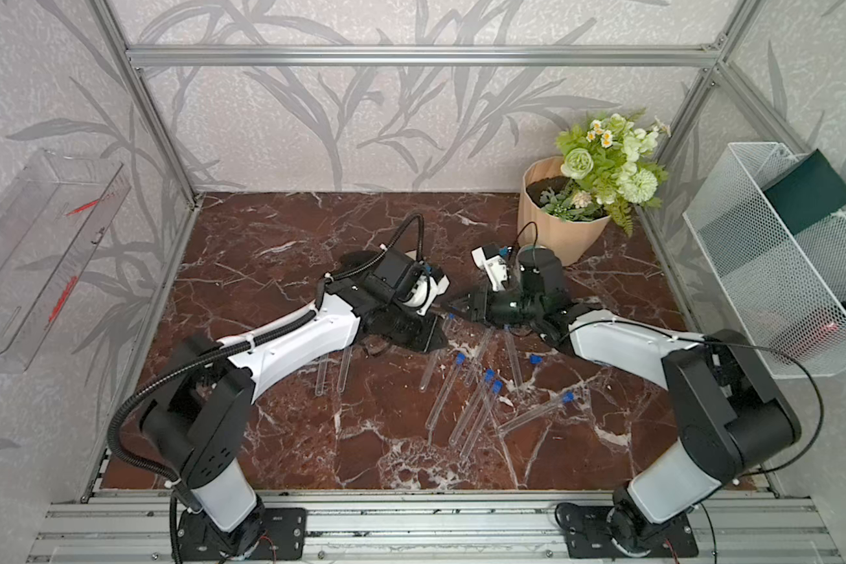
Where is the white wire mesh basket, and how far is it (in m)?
(733, 217), 1.045 m
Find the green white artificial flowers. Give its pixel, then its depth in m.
(601, 182), 0.882 m
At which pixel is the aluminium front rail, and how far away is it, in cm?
(473, 531), 76.6 cm
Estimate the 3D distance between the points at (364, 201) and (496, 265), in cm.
47.9
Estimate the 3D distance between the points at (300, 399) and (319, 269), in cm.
30.2
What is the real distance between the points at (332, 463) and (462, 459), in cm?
22.5
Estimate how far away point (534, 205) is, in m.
0.964
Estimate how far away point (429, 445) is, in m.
0.841
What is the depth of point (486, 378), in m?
0.911
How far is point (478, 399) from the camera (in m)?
0.888
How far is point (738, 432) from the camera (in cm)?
46.1
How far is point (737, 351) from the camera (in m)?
0.490
